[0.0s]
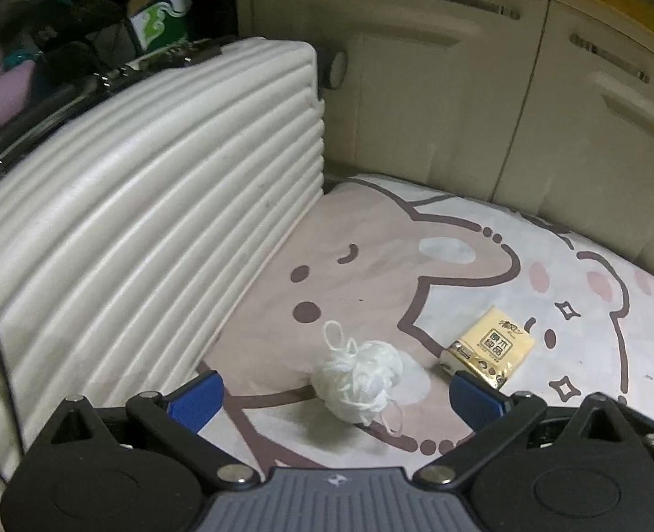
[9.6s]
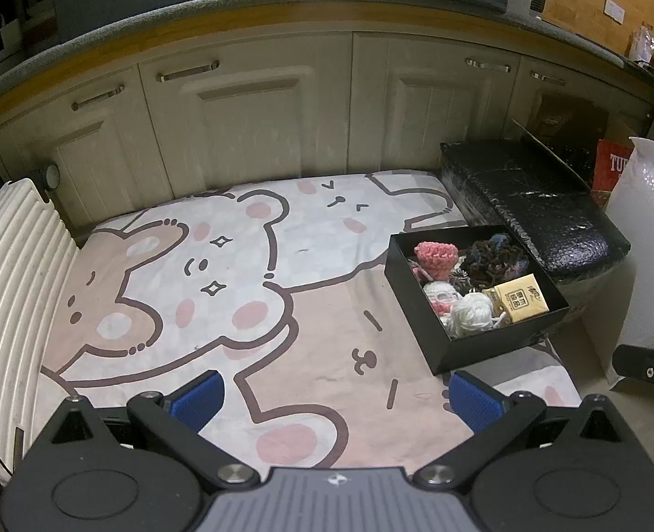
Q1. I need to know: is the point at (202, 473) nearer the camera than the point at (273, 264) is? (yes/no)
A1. Yes.

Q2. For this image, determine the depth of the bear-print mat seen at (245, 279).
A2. 48.3 centimetres.

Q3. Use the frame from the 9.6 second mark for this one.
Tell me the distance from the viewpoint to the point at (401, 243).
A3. 45.7 centimetres.

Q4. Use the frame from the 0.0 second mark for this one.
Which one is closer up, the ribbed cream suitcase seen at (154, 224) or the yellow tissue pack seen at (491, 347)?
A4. The ribbed cream suitcase.

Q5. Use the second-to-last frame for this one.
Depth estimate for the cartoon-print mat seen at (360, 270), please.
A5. 34.1 centimetres.

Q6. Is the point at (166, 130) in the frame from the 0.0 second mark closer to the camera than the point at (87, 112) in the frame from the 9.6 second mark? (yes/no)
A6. Yes.

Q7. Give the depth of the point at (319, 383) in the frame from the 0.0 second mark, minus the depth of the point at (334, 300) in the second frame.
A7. -23.4 centimetres.

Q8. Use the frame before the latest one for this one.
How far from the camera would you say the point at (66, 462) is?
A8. 4.9 centimetres.

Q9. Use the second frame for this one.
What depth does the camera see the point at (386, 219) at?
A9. 58.2 centimetres.

